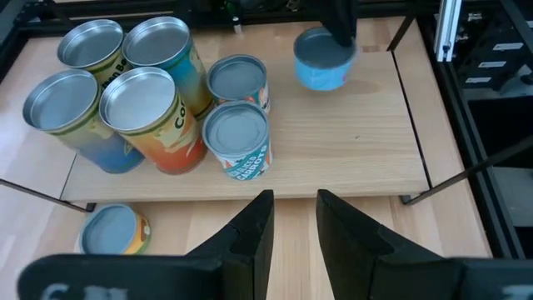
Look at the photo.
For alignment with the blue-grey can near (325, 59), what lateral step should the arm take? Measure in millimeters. 46 mm to the right
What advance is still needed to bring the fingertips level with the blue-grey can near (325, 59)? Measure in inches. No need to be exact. 8 in
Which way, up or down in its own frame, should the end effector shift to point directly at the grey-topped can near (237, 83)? Up
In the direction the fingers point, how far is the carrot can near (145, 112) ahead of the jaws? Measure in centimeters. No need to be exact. 13 cm
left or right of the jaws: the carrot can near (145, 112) Left
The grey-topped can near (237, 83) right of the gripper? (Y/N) N
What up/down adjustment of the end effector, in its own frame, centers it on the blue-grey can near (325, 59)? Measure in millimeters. 51 mm up
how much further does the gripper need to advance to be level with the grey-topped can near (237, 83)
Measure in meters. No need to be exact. 0.20 m
